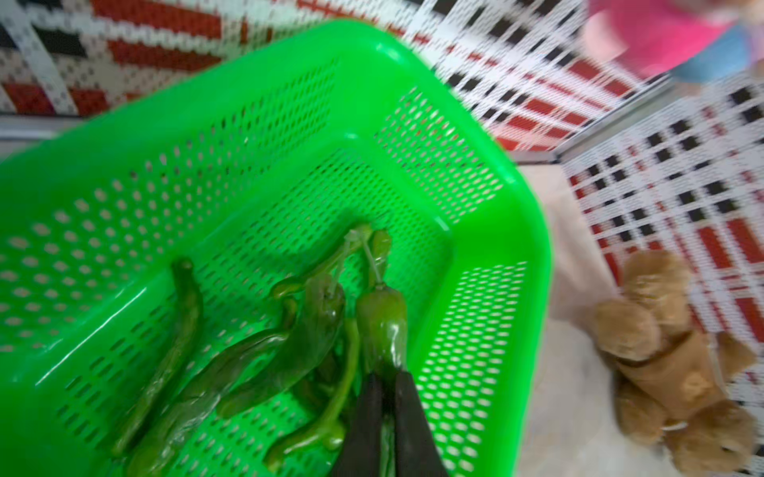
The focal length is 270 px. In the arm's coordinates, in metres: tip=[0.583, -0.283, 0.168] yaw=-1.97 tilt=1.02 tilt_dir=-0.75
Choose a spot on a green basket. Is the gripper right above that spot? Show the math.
Green basket: at (319, 136)
Going straight down, the gripper lands at: (302, 381)
Offset right in the picture ~ -0.012 m (measured in the arm's xy plane; from this camera angle, the point appears right of the landing spot)
Offset up in the picture ~ 0.200 m
Picture right, in the arm's axes = (cos(yaw), sin(yaw)) = (cos(-1.97), sin(-1.97)) = (-0.389, -0.921)
Picture up, in the arm's axes = (-sin(yaw), cos(yaw)) = (0.921, -0.389)
Move = offset right * picture right + offset up * picture up = -0.012 * (-0.389, -0.921) + 0.200 * (0.921, -0.389) = (0.189, -0.067) m
Goal = tip + move = (0.583, -0.283) + (0.189, -0.067) = (0.772, -0.350) m
Length of the move = sqrt(0.189**2 + (-0.067)**2) = 0.201 m
Lined up (within 0.02 m)? 0.201 >= 0.02, so no
